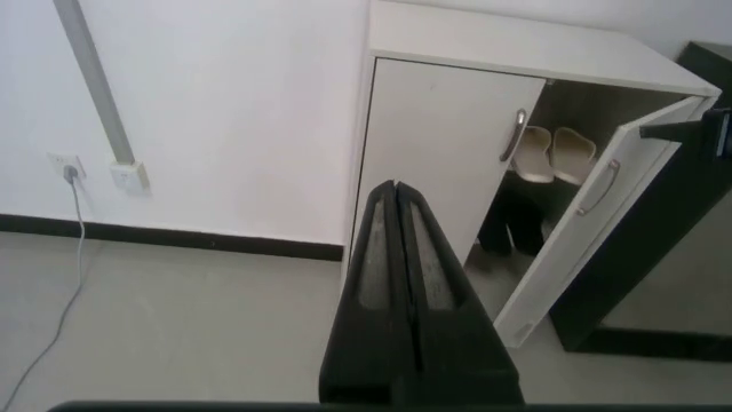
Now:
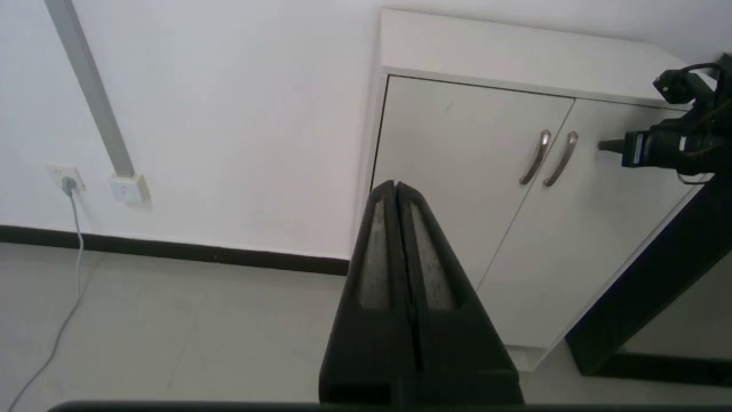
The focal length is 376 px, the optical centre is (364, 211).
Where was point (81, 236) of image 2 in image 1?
[83, 224]
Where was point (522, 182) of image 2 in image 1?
[501, 159]
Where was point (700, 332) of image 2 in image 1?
[673, 306]
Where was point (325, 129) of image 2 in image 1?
[318, 117]
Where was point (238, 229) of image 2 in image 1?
[235, 216]
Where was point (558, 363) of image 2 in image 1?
[543, 338]
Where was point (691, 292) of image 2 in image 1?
[662, 266]
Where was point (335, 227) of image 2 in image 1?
[329, 212]
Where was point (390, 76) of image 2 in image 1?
[377, 58]
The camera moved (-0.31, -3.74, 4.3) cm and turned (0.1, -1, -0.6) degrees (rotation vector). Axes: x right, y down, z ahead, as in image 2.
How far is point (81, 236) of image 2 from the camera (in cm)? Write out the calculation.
Same point in image 1: (83, 224)
Lens distortion: small
Without the rotation = (83, 224) rotated by (-0.1, 1, 0.6) degrees = (93, 222)
Parallax in y = 222 - 236 = -14 px
Pixels from centre = 222 - 211 = 11 px
Depth = (focal length * move down - pixels from centre * move ahead) / parallax = (376 * (-3.74) - 11 * 4.3) / (-14) = (-1406.24 - 47.3) / (-14) = -1453.54 / (-14) = 103.8 cm
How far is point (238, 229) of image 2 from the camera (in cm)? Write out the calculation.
Same point in image 1: (235, 216)
Lens distortion: small
Without the rotation = (235, 216) rotated by (-0.1, 1, 0.6) degrees = (242, 215)
Parallax in y = 215 - 229 = -14 px
Pixels from centre = 215 - 211 = 4 px
Depth = (focal length * move down - pixels from centre * move ahead) / parallax = (376 * (-3.74) - 4 * 4.3) / (-14) = (-1406.24 - 17.2) / (-14) = -1423.44 / (-14) = 101.7 cm
